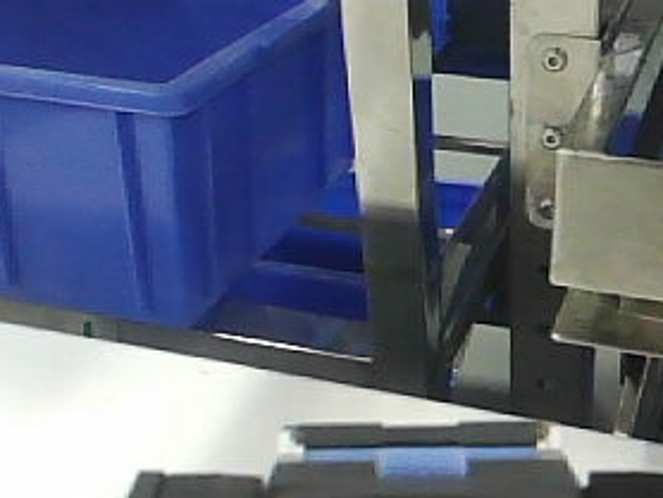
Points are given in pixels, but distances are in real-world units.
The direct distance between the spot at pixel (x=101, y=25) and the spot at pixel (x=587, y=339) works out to 66.8 centimetres.
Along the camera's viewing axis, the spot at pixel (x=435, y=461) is 11.5 centimetres out.
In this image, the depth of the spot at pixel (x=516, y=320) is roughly 75.3 centimetres.
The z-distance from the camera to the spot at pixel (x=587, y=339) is 56.6 centimetres.
